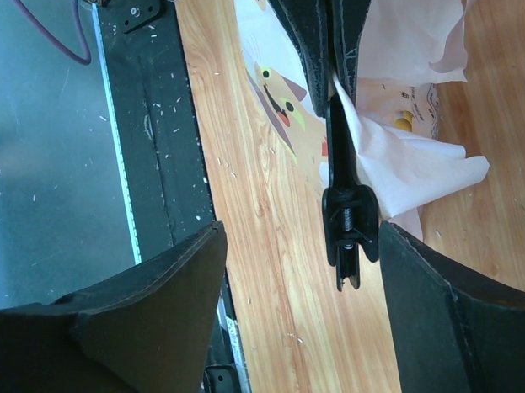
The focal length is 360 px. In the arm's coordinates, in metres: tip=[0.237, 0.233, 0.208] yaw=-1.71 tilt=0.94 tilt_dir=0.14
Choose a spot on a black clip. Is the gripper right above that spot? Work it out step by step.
Black clip: at (350, 208)
Going straight down, the gripper lands at: (374, 211)
Gap right in the picture ≈ 0.022 m (measured in the arm's xy plane; from this camera angle, the point appears left of the landing spot)
Gap up in the picture ≈ 0.009 m
Picture right, in the arm's axes = (cos(yaw), sin(yaw)) = (cos(-1.71), sin(-1.71)) = (-0.139, -0.990)
Picture up, in the arm's axes = (-sin(yaw), cos(yaw)) = (0.990, -0.139)
Move = gap right × picture right + gap up × picture up = 0.022 × (-0.139, -0.990) + 0.009 × (0.990, -0.139) = (0.006, -0.023) m
New position = tip + move = (0.237, 0.233) + (0.006, -0.023) = (0.243, 0.210) m
Distance to move = √(0.006² + (-0.023)²) = 0.024 m
Lined up (within 0.02 m)? 0.024 ≥ 0.02, so no
